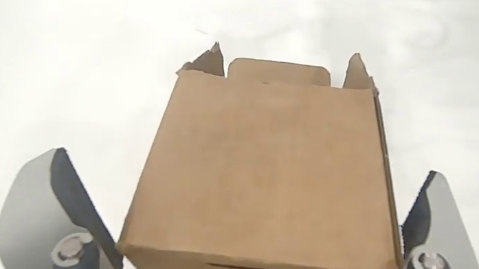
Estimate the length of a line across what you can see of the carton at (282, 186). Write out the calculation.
Real size ≈ 7.8 cm
Opposite edges: (140, 176), (393, 194)
Apparent size = √((393 - 140)² + (194 - 176)²) = 254 px
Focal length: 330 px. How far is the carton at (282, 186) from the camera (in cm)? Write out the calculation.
Depth = focal length × real size / apparent size = 330 × 7.8 / 254 = 10.1 cm
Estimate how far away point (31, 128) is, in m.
0.22
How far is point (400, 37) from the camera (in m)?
0.30
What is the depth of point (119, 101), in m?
0.24
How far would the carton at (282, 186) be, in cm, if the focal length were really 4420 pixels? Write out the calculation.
Depth = focal length × real size / apparent size = 4420 × 7.8 / 254 = 135.7 cm
